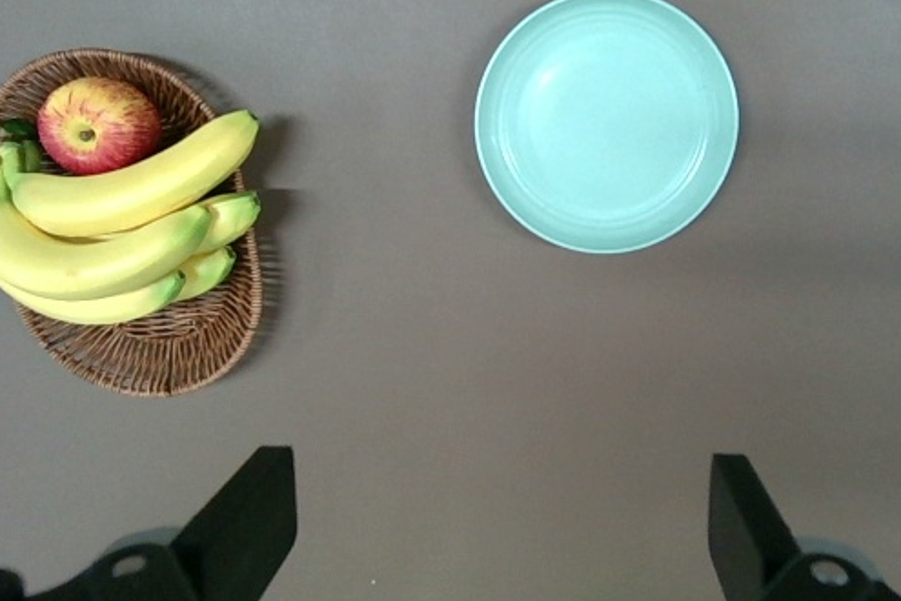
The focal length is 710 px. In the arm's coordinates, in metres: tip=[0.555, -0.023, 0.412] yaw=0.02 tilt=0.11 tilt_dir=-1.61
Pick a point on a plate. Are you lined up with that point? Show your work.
Plate: at (605, 113)
Spot straight below the gripper: (537, 206)
Gap right in the picture ≈ 0.054 m
Gap up in the picture ≈ 0.071 m
Picture right, in the arm's axes = (cos(yaw), sin(yaw)) = (cos(0.02), sin(0.02)) = (1.000, 0.020)
Picture up, in the arm's axes = (-sin(yaw), cos(yaw)) = (-0.020, 1.000)
Move = gap right * picture right + gap up * picture up = 0.054 * (1.000, 0.020) + 0.071 * (-0.020, 1.000) = (0.053, 0.072) m
Target = tip + move = (0.555, -0.023) + (0.053, 0.072) = (0.608, 0.049) m
Length of the move = sqrt(0.053^2 + 0.072^2) = 0.089 m
Lined up (within 0.02 m)? 0.089 >= 0.02, so no
